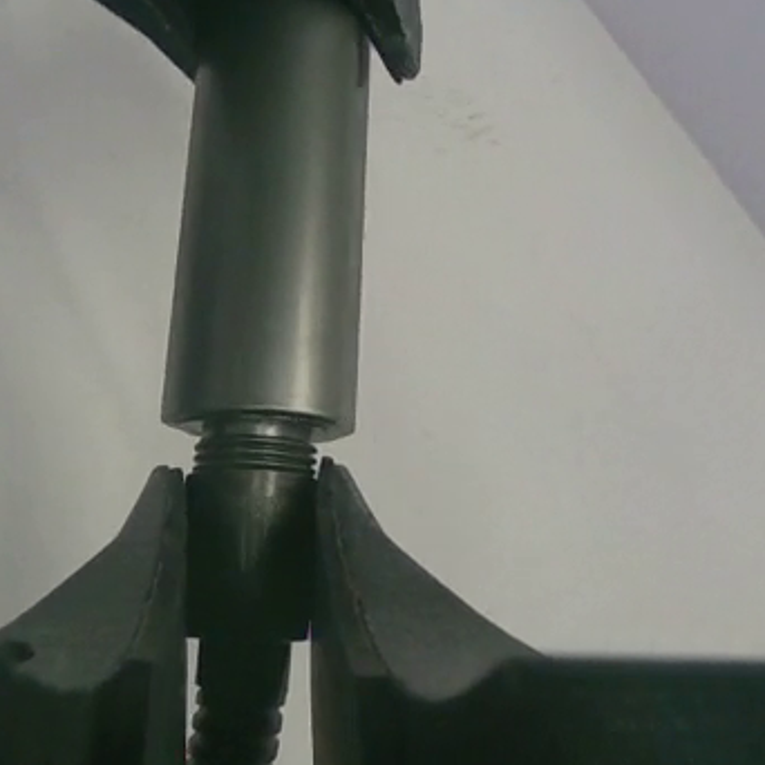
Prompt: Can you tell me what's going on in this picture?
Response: Dark gripper jaws hold a black threaded piece with a ribbed tail right below a smooth grey metal cylinder, against a pale background.

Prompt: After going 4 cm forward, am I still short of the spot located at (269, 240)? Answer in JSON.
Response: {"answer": false}

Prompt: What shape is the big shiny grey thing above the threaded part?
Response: A long cylinder

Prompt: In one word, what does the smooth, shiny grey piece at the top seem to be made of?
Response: Metal

